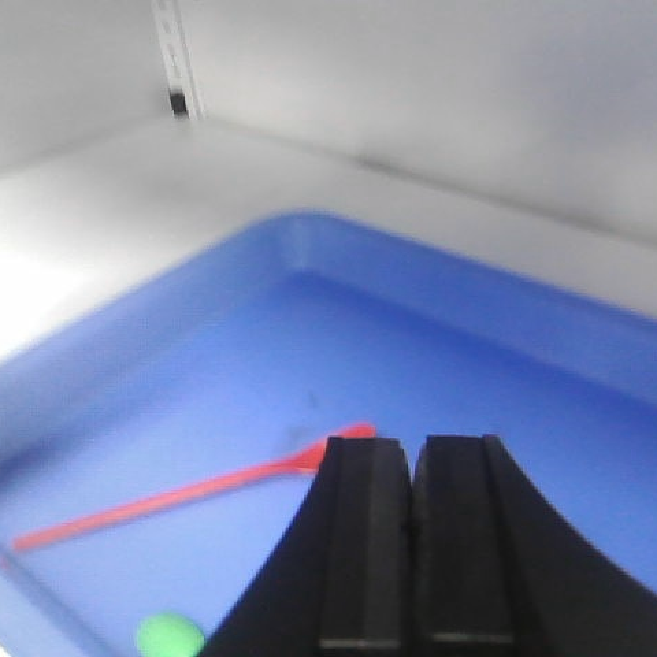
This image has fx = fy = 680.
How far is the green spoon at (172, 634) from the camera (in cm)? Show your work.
Physical span ~ 2.3 cm
Edges: (136, 634), (203, 634)
Span in the image = 203 - 136 = 67 px
Distance from the camera = focal length * physical span / span in the image = 680 * 2.3 / 67 = 23.3 cm
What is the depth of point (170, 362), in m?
0.35
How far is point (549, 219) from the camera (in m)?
0.48
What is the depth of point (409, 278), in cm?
38.3
